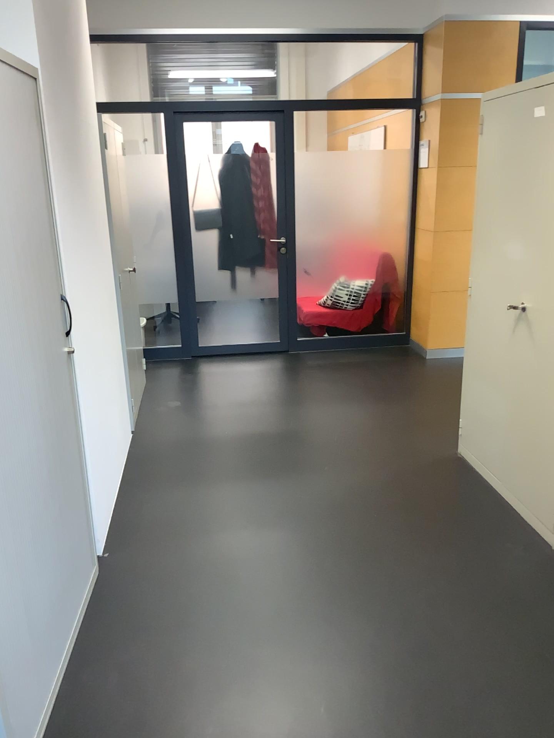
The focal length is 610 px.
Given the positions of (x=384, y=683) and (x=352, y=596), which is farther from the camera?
(x=352, y=596)

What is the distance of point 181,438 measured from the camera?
12.5ft

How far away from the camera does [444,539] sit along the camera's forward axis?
8.73ft

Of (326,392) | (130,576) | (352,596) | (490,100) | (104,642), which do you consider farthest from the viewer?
(326,392)

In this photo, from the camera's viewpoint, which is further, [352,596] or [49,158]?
[352,596]

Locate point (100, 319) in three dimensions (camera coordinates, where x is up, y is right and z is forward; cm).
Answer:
(20, -87, 306)

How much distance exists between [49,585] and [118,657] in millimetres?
389

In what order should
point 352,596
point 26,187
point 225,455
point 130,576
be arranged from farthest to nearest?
point 225,455
point 130,576
point 352,596
point 26,187

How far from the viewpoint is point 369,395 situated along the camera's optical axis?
4.44 metres

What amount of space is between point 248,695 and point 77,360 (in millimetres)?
1284

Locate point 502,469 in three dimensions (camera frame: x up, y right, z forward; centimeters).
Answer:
(-53, 109, 296)

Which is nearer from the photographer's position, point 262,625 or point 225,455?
point 262,625

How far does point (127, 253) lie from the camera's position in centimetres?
404

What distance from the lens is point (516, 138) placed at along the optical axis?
2672mm

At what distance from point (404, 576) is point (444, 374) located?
2593mm

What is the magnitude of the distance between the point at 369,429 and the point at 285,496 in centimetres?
97

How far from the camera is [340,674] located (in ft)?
6.41

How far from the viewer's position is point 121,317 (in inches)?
144

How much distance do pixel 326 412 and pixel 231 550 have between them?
5.48ft

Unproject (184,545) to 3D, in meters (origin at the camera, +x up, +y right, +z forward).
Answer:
(-0.81, -0.40, 2.68)

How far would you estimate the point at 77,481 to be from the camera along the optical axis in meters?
2.19

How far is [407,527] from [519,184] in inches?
63.2

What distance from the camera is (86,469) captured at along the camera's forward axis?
101 inches
